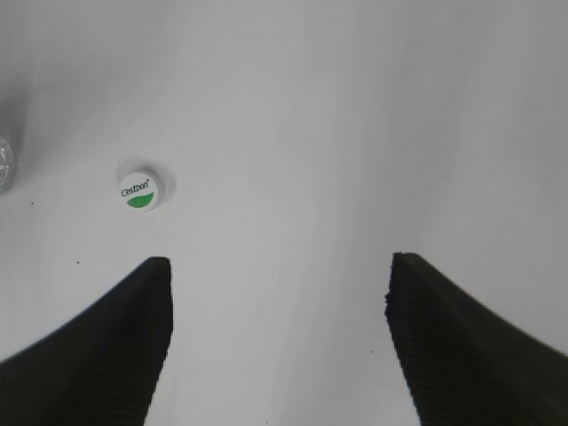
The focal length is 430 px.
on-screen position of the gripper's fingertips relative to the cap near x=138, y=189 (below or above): below
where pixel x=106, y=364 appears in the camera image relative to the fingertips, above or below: below
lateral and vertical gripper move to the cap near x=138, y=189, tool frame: 0.10 metres left, 0.05 metres down
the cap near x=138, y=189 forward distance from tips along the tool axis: 0.20 metres
